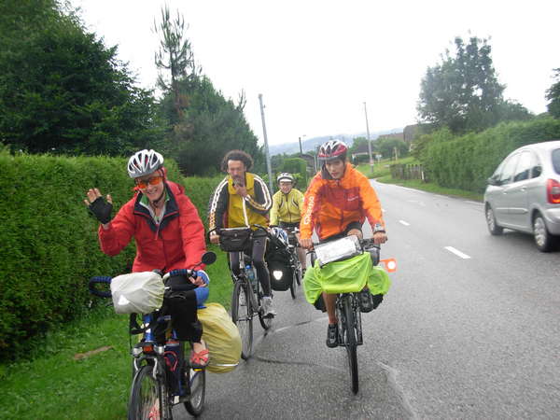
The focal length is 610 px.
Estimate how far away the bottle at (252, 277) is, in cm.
566.0
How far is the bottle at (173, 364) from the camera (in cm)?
332.0
